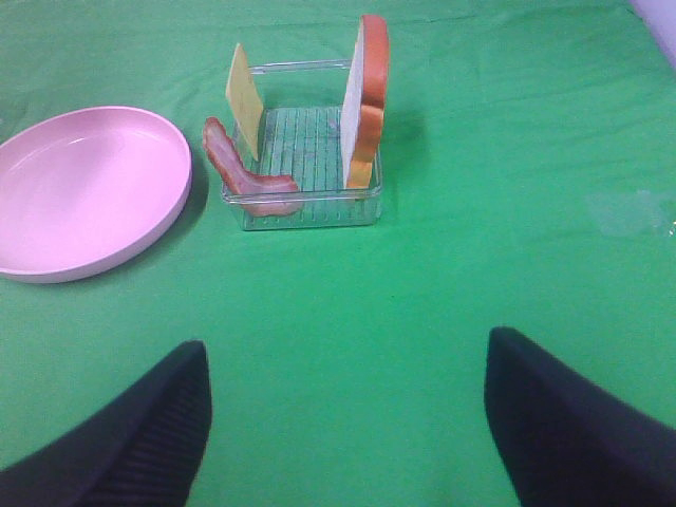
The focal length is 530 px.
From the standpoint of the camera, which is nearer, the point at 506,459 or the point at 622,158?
the point at 506,459

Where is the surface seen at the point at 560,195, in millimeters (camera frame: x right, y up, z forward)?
(193, 34, 463)

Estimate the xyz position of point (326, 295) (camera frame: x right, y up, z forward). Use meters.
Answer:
(-0.009, -0.047, 0.412)

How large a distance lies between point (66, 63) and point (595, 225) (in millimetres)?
614

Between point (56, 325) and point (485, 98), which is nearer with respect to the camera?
point (56, 325)

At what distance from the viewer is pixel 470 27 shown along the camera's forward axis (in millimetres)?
646

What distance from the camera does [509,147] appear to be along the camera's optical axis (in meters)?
0.51

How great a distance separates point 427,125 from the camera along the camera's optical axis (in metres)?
0.54

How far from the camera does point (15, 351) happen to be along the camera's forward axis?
1.301 feet

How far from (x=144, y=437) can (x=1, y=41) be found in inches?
30.76

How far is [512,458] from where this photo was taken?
0.11 metres

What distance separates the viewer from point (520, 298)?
0.40 metres

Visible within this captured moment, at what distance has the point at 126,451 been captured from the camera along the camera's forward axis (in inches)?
3.05

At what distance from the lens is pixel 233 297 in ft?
1.36

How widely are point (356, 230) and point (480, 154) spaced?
0.488ft

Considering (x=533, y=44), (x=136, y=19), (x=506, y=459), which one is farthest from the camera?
(x=136, y=19)

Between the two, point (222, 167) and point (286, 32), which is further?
point (286, 32)

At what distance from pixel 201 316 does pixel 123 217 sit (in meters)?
0.13

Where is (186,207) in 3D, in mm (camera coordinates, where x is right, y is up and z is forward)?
(-138, 25, 483)

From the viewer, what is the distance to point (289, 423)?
1.147 ft

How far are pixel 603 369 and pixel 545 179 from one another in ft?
0.60

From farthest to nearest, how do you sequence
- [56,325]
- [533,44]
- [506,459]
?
[533,44] > [56,325] > [506,459]

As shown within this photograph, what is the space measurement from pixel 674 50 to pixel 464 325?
1.419 ft
